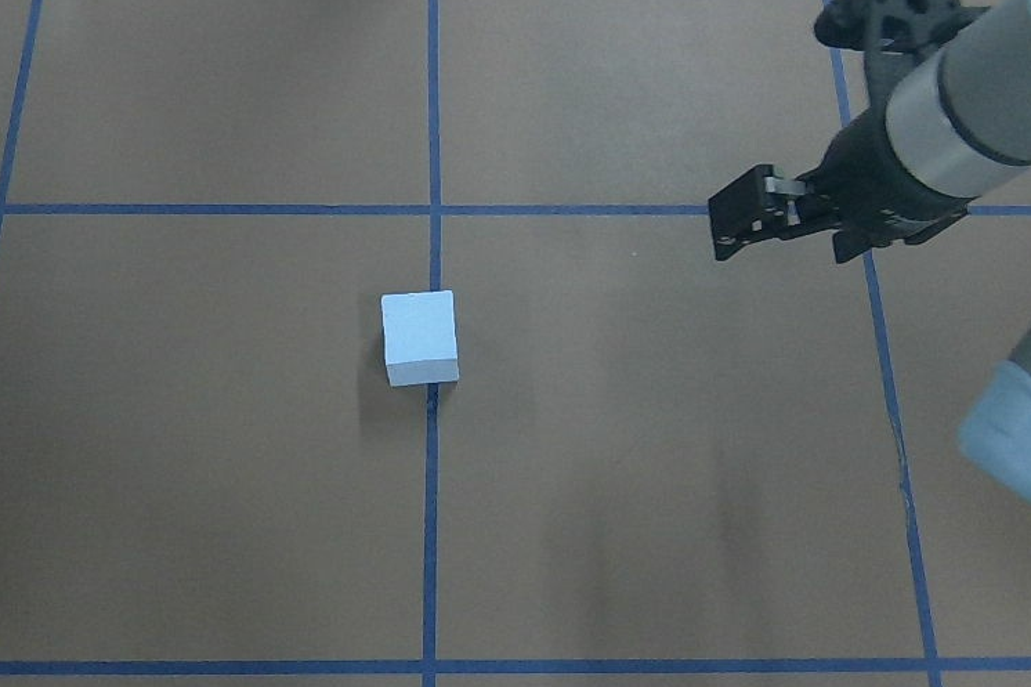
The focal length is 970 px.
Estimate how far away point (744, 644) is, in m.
0.766
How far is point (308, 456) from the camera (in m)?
0.816
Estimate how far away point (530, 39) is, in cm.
97.4
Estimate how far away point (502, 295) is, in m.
0.868
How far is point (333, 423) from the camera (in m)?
0.826
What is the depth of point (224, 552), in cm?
78.9
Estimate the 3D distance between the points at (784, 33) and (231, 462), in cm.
68.3
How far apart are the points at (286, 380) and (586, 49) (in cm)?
44.7
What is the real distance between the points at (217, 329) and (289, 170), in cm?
16.9
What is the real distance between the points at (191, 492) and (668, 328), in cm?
43.5
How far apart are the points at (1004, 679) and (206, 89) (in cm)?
86.3
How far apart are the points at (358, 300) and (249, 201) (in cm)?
14.6
